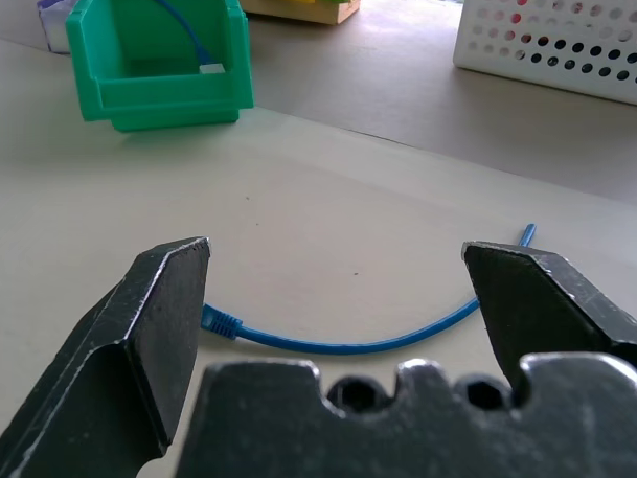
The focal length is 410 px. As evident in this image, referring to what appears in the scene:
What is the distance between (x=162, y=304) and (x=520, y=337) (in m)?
0.066

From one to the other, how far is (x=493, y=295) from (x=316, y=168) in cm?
20.3

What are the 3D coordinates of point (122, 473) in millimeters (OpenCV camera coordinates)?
(-29, 35, 60)

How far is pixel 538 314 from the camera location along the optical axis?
0.073 meters

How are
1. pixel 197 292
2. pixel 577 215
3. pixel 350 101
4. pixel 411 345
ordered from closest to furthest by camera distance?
pixel 197 292 → pixel 411 345 → pixel 577 215 → pixel 350 101

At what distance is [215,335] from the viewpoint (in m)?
0.177

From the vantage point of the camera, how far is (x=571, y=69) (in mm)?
358

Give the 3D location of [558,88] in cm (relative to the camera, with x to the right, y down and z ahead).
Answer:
(21.6, -13.6, 37.2)

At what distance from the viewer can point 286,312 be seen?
0.187m

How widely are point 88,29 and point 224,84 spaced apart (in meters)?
0.097

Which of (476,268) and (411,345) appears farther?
(411,345)

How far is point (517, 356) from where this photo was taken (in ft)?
0.259

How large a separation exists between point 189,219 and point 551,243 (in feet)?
0.677

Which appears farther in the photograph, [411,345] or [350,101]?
[350,101]

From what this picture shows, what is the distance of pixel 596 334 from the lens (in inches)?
2.42

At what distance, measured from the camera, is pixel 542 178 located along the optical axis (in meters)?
0.278

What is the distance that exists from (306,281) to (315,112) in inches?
7.16

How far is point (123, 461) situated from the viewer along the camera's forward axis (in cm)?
6.0

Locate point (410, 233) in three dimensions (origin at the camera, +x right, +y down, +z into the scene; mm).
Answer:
(52, -3, 234)

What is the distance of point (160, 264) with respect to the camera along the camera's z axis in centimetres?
7.4

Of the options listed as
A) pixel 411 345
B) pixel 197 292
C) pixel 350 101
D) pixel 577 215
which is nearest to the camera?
pixel 197 292

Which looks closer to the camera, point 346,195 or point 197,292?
point 197,292

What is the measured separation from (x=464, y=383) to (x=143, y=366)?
47 millimetres
